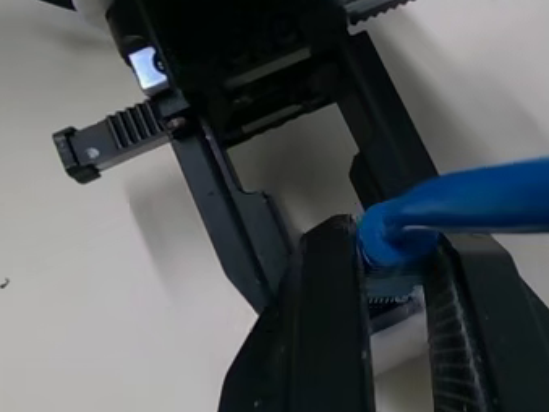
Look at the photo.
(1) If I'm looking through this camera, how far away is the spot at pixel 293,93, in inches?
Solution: Somewhere near 5.4 in.
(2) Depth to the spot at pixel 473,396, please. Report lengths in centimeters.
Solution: I'd estimate 6.4 cm.
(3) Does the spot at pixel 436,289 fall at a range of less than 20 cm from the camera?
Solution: yes
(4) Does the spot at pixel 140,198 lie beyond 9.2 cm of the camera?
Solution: yes
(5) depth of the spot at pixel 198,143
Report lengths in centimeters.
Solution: It's 12.9 cm away.
